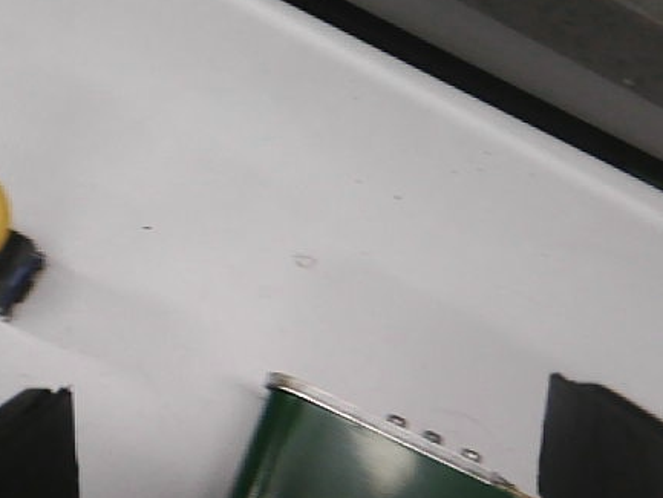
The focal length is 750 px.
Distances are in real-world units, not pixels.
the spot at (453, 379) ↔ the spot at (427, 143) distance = 4.5 in
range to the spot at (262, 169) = 13.5 in
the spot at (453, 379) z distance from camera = 13.1 in
